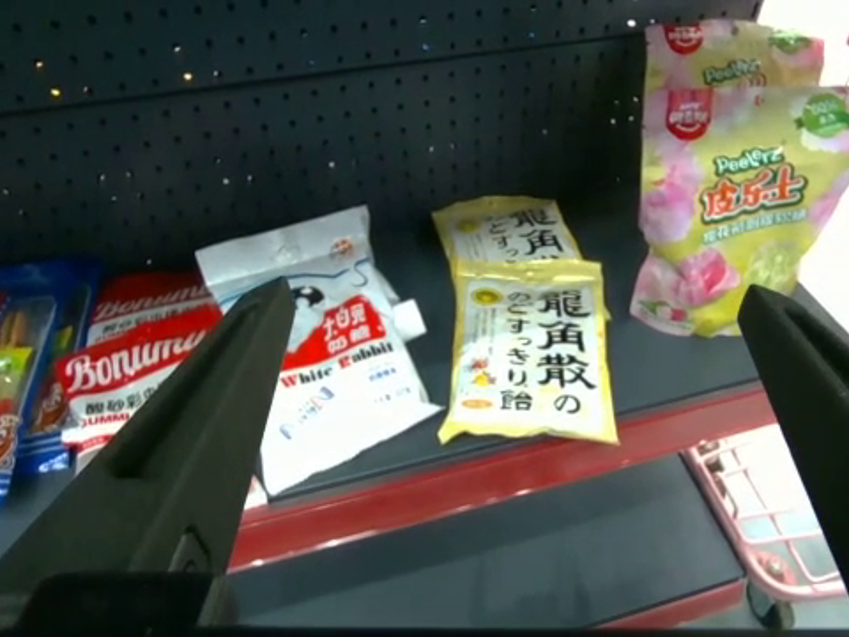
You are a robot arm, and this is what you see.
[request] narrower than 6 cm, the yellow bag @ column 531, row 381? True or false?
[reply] False
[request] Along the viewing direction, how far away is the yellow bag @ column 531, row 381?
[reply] 45.0 cm
